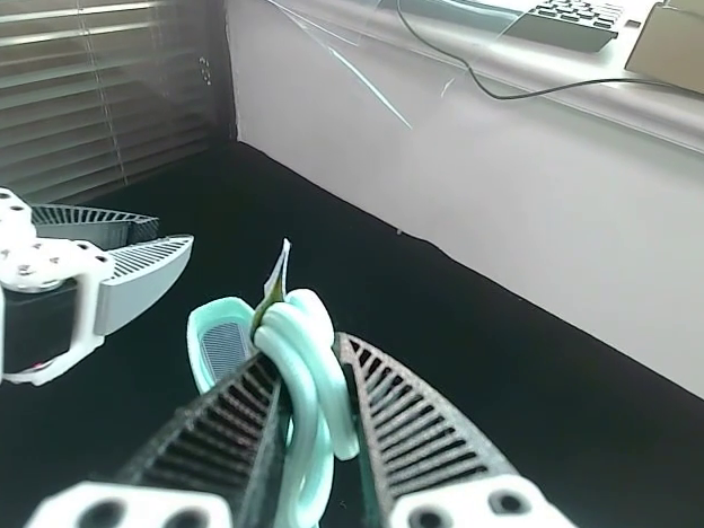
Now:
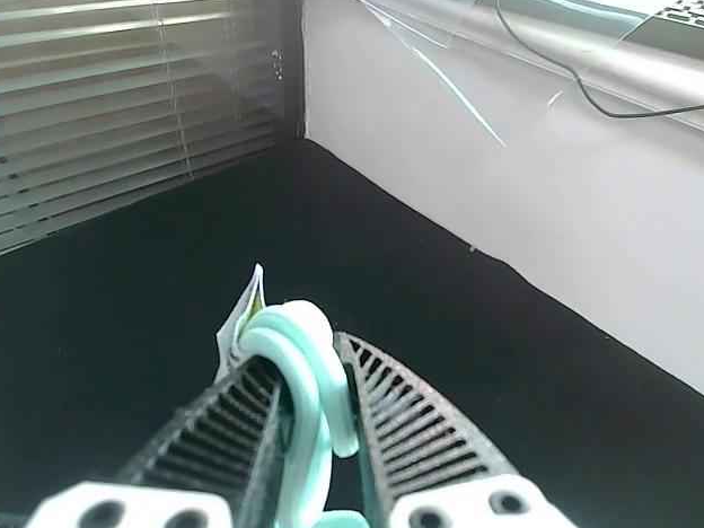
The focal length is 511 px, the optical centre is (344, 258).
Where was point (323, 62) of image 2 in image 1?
[248, 67]
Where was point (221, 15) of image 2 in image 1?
[147, 24]
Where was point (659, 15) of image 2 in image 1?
[531, 12]
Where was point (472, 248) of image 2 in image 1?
[399, 231]
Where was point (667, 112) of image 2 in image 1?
[541, 92]
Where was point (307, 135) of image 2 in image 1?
[239, 138]
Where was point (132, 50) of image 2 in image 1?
[60, 59]
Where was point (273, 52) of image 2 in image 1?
[200, 58]
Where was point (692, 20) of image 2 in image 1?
[558, 16]
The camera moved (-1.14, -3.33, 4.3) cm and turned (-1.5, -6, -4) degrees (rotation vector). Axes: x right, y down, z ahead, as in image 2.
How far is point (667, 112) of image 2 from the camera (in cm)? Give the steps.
In image 1: (541, 92)
Lens distortion: small
Corrected for the turn = (541, 92) rotated by (1.5, 6, 4) degrees = (620, 85)
Disparity in x = 620 − 667 = -47 px
Pixels from centre = 620 − 344 = 276 px
Depth = (focal length × move right − pixels from centre × move ahead) / disparity = (511 × (-1.14) − 276 × 4.3) / (-47) = (-582.54 − 1186.8) / (-47) = -1769.34 / (-47) = 37.6 cm
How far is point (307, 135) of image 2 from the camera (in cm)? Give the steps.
In image 1: (239, 138)
Lens distortion: small
Corrected for the turn = (239, 138) rotated by (1.5, 6, 4) degrees = (302, 121)
Disparity in y = 121 − 135 = -14 px
Pixels from centre = 121 − 258 = -137 px
Depth = (focal length × move down − pixels from centre × move ahead) / disparity = (511 × (-3.33) − (-137) × 4.3) / (-14) = (-1701.63 − (-589.1)) / (-14) = -1112.53 / (-14) = 79.5 cm
